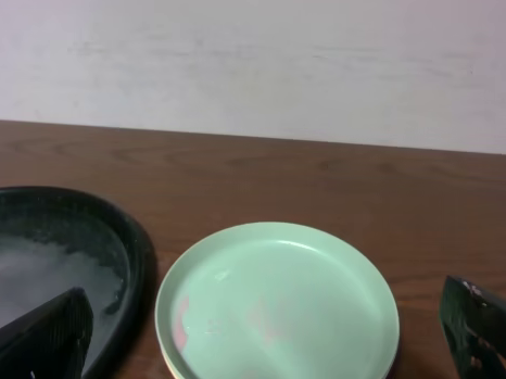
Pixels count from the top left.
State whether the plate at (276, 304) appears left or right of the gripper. Right, I think.
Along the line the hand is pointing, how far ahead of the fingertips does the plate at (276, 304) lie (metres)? Looks like 0.158 metres.
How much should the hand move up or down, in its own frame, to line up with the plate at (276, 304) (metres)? Shift 0.149 metres down.
